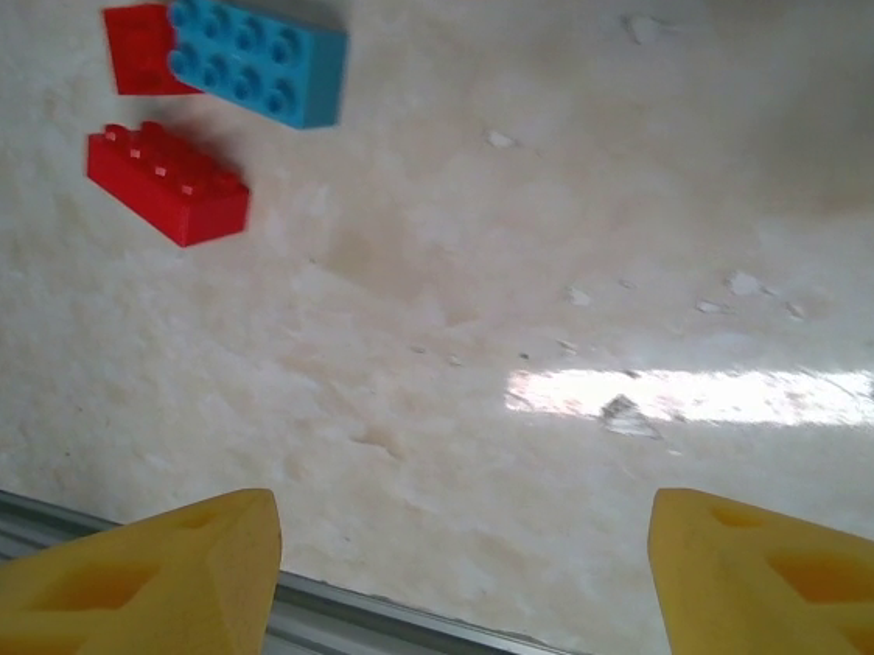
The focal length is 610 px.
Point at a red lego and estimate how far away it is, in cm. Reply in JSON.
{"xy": [151, 168], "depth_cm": 23.7}
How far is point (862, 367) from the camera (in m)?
0.156
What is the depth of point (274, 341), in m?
0.272
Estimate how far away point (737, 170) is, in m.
0.157
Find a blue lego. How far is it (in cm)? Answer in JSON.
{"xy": [279, 67], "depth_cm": 19.4}
